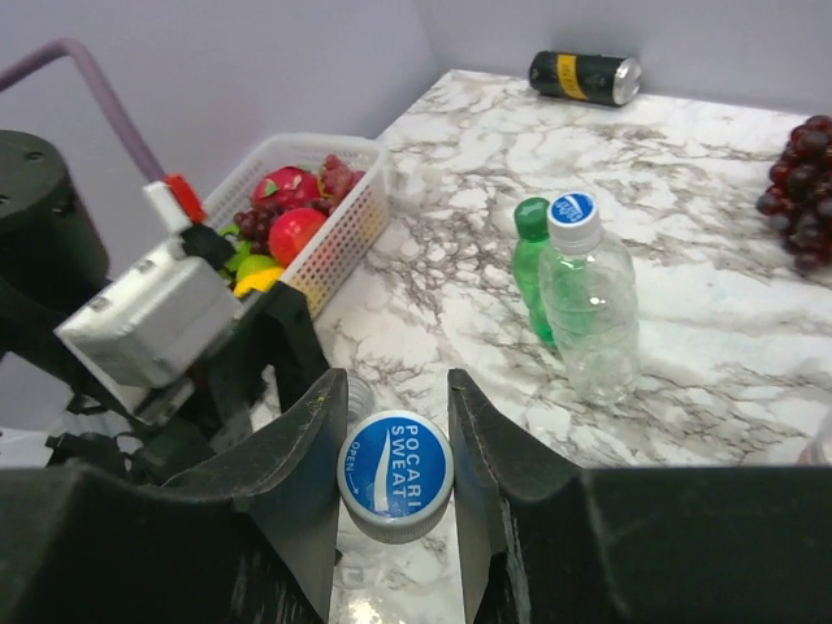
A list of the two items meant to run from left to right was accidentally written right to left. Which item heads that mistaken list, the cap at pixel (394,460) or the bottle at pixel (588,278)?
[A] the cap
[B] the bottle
[B] the bottle
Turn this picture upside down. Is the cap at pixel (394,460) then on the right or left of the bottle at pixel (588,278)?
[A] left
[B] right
[B] right
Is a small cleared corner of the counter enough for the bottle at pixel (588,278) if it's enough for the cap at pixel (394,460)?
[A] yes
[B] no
[B] no
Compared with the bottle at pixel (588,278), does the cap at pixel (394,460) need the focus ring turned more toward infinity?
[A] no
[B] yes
[A] no
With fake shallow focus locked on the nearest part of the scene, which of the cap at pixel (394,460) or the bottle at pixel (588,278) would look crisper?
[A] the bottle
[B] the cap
[B] the cap
